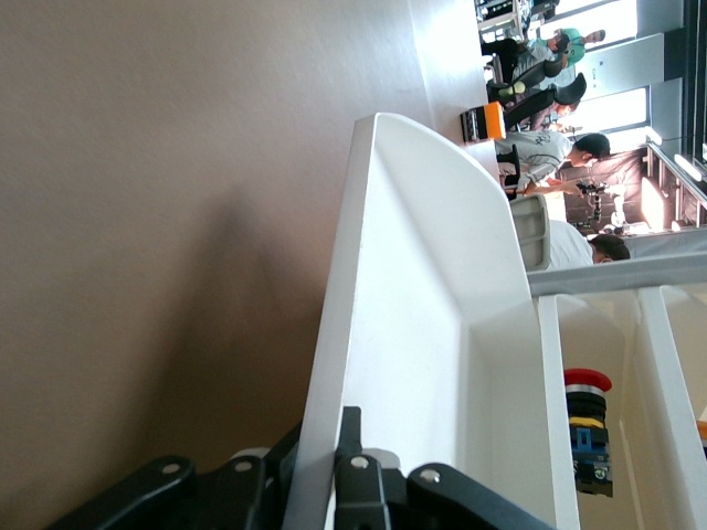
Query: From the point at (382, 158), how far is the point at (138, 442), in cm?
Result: about 18.0 cm
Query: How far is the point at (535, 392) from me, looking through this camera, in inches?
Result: about 12.5 in
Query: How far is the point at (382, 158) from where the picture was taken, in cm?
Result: about 23.6 cm
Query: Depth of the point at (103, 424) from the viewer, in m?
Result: about 0.165 m
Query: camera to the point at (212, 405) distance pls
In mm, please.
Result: about 215 mm
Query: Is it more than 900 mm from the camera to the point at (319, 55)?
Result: no
